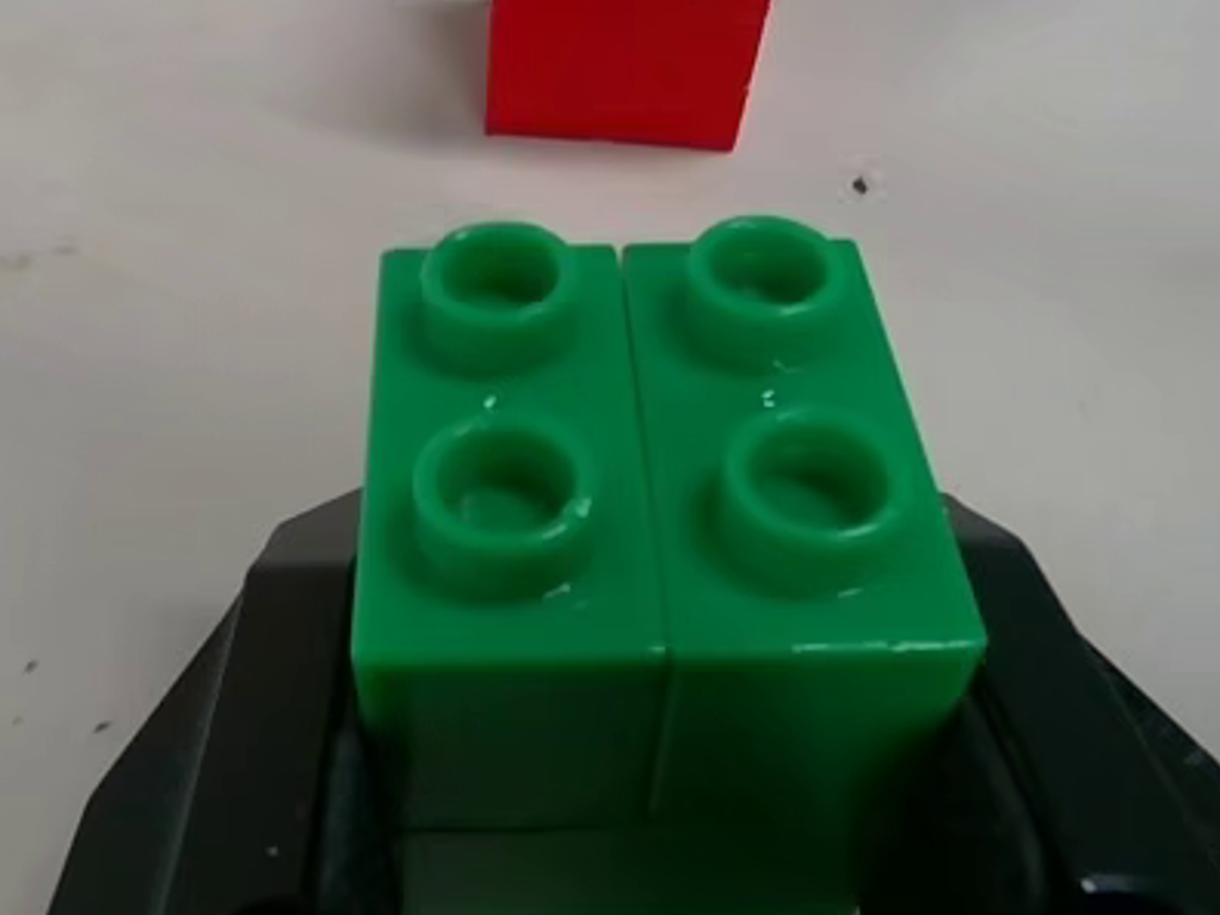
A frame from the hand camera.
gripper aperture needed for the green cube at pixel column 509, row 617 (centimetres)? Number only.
1.6

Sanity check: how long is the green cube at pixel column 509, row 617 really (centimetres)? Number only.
3.9

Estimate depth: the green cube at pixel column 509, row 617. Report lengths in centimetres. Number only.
6.5

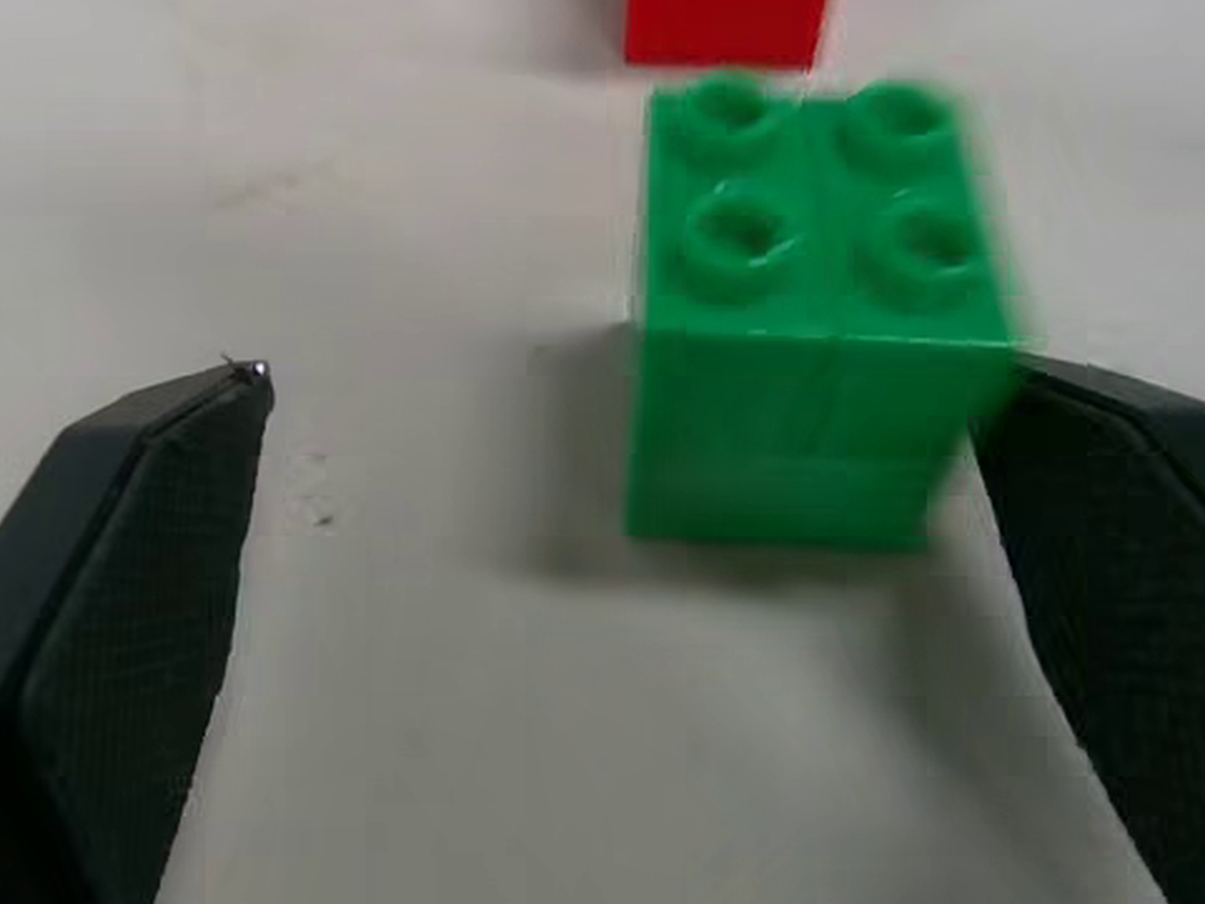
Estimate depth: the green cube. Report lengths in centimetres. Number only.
8.2

